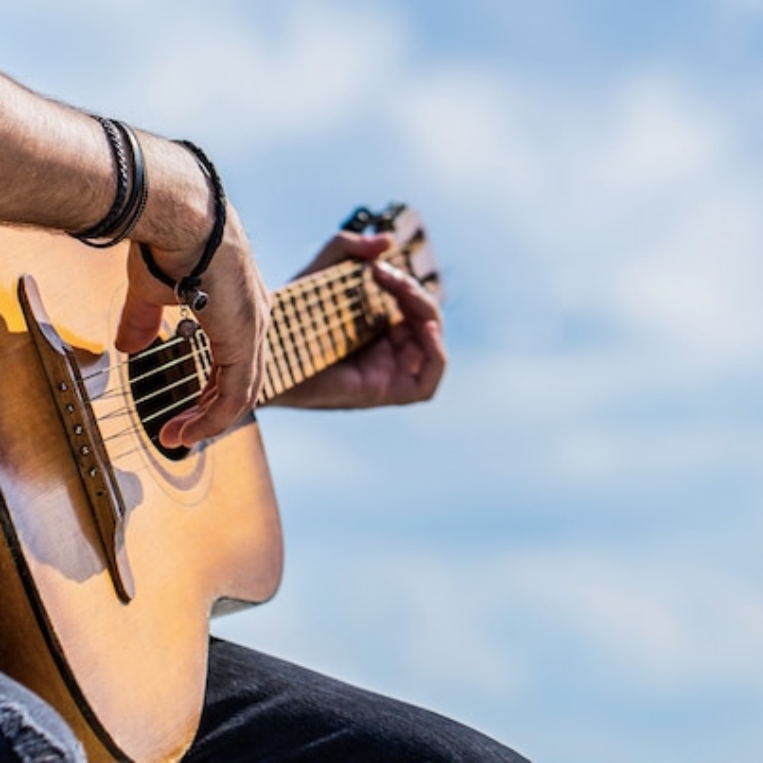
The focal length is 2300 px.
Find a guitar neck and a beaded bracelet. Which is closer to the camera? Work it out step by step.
Guitar neck: at (322, 324), depth ≈ 157.3 cm
Beaded bracelet: at (211, 245), depth ≈ 118.3 cm
Comparison: 118.3 < 157.3
Answer: beaded bracelet
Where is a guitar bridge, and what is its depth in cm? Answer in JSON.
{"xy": [80, 434], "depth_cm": 113.3}
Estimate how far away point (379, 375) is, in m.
1.660
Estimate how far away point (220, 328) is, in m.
1.213
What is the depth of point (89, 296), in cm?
122.1
